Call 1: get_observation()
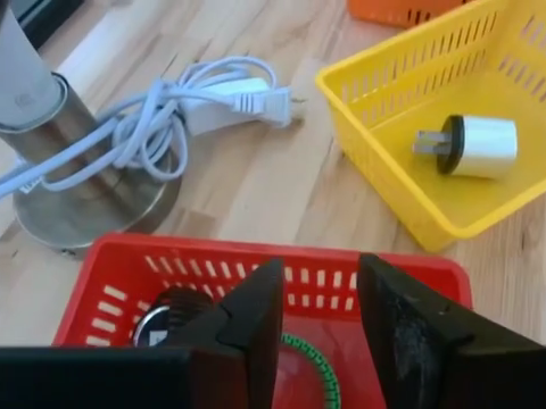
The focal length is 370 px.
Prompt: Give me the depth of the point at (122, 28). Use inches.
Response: 13.0 inches

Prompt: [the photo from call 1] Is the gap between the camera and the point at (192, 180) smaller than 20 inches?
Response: yes

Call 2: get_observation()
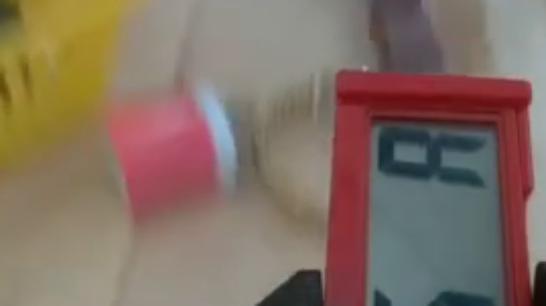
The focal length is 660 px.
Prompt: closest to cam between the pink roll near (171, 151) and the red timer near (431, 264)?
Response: the red timer

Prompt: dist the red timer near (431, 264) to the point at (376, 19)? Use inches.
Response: 7.9 inches

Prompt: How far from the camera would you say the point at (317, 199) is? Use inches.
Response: 9.0 inches

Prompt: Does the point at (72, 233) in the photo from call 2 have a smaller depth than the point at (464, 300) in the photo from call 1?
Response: no

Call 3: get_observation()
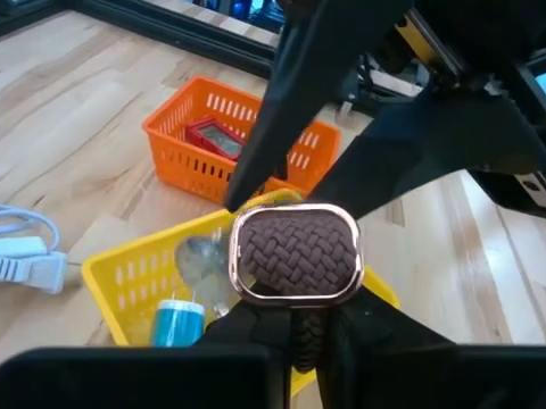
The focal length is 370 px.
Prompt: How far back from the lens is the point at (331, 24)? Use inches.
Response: 3.7 inches

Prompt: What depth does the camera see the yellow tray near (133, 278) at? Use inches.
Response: 8.6 inches

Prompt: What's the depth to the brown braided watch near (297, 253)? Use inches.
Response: 3.2 inches

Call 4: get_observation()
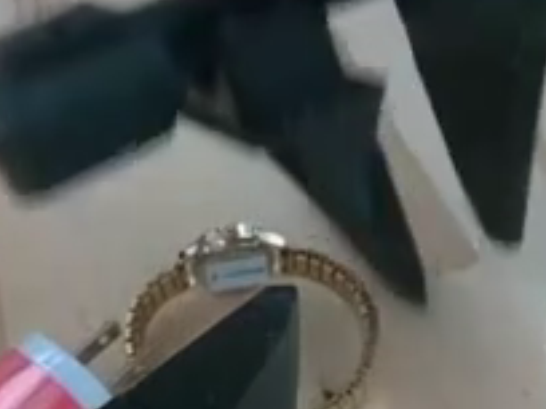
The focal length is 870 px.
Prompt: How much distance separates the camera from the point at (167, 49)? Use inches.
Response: 5.9 inches

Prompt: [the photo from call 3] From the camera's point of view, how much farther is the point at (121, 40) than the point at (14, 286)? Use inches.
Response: 10.4 inches

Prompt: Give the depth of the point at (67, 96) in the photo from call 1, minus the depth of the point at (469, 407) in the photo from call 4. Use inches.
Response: -1.4 inches

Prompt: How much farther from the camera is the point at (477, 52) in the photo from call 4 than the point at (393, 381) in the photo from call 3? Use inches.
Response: 6.2 inches

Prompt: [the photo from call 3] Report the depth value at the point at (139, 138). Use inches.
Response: 14.1 inches

